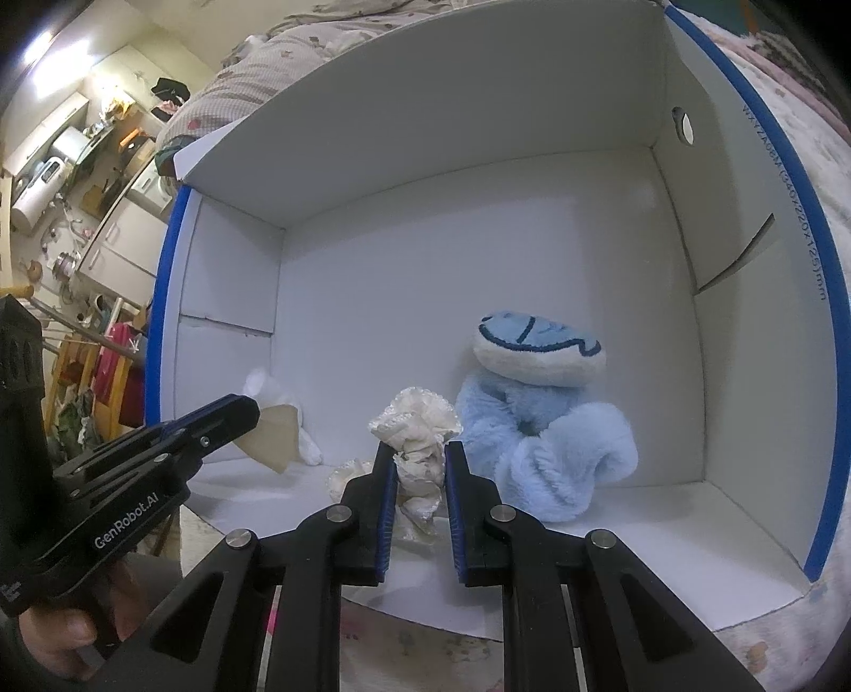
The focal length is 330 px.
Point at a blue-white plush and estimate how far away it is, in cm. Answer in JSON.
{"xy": [530, 349], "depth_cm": 13.4}
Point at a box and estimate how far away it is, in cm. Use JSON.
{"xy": [577, 162], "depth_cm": 16.5}
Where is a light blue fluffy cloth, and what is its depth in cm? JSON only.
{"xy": [539, 441], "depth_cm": 12.8}
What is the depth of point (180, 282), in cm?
18.2
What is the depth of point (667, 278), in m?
0.141
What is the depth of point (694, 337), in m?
0.133
